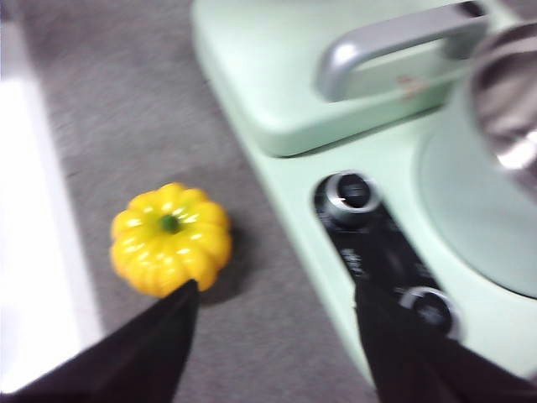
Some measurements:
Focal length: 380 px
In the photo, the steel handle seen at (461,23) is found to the right of the gripper.
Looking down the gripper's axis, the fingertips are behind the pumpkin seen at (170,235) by 121 millimetres.
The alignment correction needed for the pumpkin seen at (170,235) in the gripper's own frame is 70 millimetres to the left and 40 millimetres down.
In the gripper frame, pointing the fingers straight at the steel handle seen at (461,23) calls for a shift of 125 millimetres to the right and 91 millimetres up.
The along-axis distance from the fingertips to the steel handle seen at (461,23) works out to 176 millimetres.
